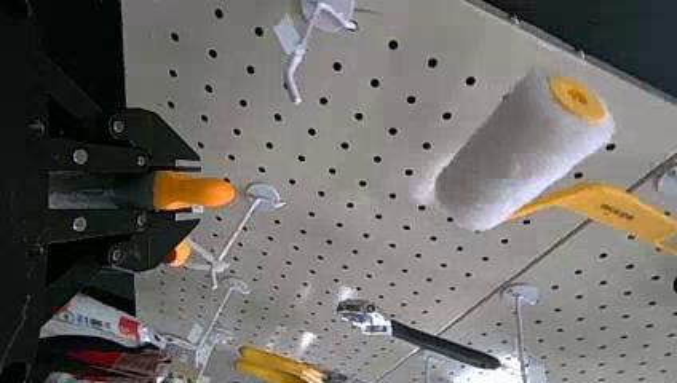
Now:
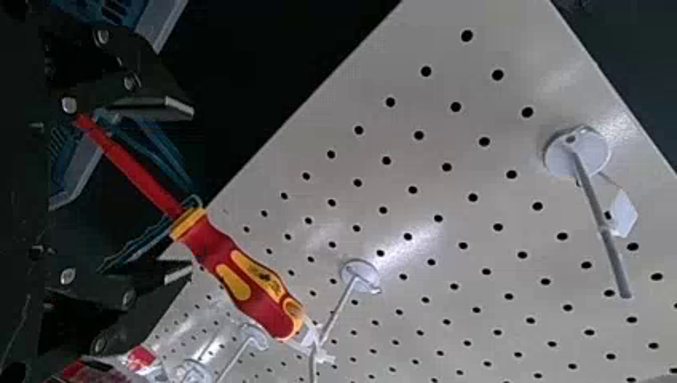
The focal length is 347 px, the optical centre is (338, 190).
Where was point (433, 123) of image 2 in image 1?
[214, 37]
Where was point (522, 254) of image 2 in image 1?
[361, 116]
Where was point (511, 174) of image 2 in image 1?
hidden
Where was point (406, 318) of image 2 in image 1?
[320, 216]
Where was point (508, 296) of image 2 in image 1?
[377, 158]
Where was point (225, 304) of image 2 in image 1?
[199, 267]
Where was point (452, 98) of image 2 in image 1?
[210, 7]
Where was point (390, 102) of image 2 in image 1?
[178, 37]
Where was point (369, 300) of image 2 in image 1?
[285, 215]
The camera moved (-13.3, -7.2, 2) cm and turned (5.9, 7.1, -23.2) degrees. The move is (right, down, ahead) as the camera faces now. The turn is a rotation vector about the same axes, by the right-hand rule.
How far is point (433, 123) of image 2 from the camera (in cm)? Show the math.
Match in image 1: (214, 37)
Lens distortion: small
Corrected for the turn = (214, 37) rotated by (-5.9, -7.1, 23.2) degrees = (236, 28)
Parallax in x = 236 - 433 = -197 px
Pixels from centre = 236 - 338 = -102 px
Depth = (focal length * move right - pixels from centre * move ahead) / parallax = (347 * (-13.3) - (-102) * 2) / (-197) = (-4615.1 - (-204)) / (-197) = -4411.1 / (-197) = 22.4 cm
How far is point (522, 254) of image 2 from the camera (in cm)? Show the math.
Match in image 1: (361, 116)
Lens distortion: small
Corrected for the turn = (361, 116) rotated by (-5.9, -7.1, 23.2) degrees = (339, 158)
Parallax in x = 339 - 522 = -183 px
Pixels from centre = 339 - 338 = 1 px
Depth = (focal length * move right - pixels from centre * move ahead) / parallax = (347 * (-13.3) - 1 * 2) / (-183) = (-4615.1 - 2) / (-183) = -4617.1 / (-183) = 25.2 cm
